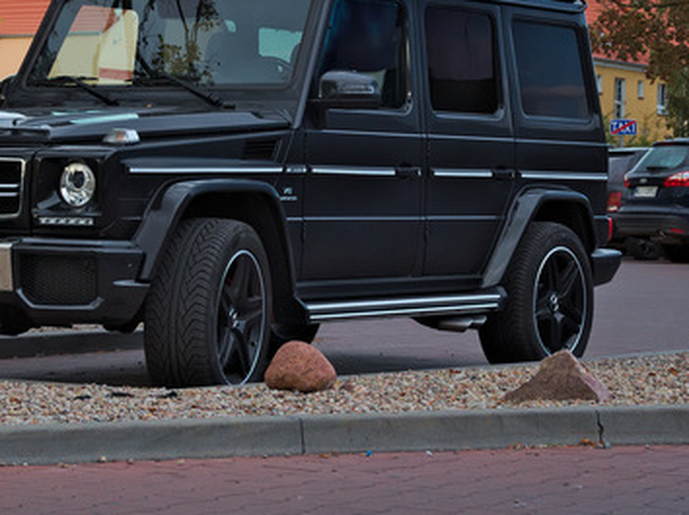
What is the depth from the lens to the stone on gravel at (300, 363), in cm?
857.0
